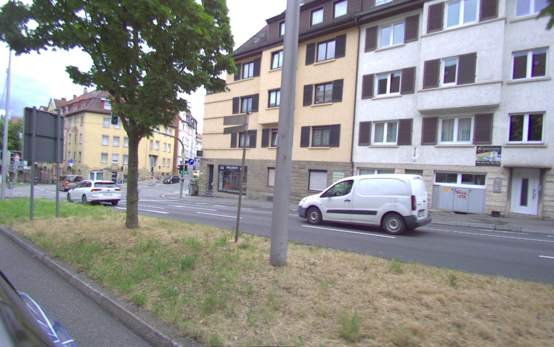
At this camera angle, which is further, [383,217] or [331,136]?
[331,136]

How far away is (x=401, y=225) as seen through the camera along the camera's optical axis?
8.15m

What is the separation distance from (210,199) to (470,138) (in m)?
19.0

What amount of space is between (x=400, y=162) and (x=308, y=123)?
7.02m

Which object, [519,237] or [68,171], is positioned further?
[68,171]

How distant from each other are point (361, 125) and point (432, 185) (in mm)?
11287

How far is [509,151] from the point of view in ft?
45.2

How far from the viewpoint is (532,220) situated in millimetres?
12386

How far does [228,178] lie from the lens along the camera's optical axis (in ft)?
105

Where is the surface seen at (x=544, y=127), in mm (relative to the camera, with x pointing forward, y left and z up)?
(12988, -12260, 1989)

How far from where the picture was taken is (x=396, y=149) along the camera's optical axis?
56.0 ft

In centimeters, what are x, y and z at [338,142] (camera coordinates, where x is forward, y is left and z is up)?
(1953, -443, 197)

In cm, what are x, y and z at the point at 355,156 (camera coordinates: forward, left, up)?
(1866, -539, 100)

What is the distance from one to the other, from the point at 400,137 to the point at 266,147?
10510 millimetres

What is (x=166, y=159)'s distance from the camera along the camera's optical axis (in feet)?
207

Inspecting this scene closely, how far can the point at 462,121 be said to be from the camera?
50.6ft

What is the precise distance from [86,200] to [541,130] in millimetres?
24770

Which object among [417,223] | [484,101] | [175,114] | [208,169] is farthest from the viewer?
[208,169]

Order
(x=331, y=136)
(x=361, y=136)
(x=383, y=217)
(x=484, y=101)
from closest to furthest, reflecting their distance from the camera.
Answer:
(x=383, y=217) < (x=484, y=101) < (x=361, y=136) < (x=331, y=136)

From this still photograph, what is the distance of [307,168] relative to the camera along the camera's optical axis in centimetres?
2095

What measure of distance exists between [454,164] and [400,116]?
391 cm

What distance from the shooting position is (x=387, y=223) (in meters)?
8.40
